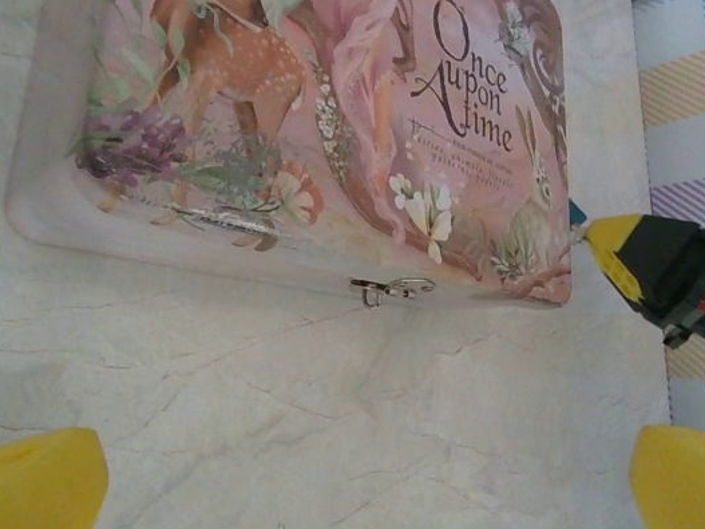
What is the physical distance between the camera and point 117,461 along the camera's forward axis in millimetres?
192

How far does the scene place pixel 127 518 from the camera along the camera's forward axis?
7.57 inches

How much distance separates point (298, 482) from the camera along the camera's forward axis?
0.247 metres

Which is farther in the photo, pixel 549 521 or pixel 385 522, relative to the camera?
pixel 549 521

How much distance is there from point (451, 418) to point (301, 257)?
0.210 m

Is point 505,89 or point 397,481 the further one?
point 397,481

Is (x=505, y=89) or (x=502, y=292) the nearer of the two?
(x=502, y=292)

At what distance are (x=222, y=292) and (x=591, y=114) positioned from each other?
0.488 m

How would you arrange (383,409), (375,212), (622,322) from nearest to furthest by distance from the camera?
(375,212), (383,409), (622,322)

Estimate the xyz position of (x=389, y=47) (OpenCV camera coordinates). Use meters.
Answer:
(0.014, -0.079, 0.189)

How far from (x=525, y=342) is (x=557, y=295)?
15.4 centimetres

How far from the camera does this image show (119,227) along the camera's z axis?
0.470 ft

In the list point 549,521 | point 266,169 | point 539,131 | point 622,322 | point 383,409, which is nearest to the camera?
point 266,169

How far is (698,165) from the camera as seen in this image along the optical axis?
69.1cm

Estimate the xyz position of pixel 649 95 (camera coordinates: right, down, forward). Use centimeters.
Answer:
(43.0, -24.4, 74.2)

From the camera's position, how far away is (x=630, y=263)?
1.174ft

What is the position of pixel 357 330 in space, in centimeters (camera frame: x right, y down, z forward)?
(0.3, 3.5, 28.2)

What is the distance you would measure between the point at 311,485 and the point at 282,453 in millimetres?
24

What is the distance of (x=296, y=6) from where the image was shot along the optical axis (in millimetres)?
158

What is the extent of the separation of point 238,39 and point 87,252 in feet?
0.326

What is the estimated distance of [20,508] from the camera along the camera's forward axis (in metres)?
0.074

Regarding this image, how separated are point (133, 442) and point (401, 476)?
15.6 cm

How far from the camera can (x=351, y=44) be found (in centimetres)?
17.4
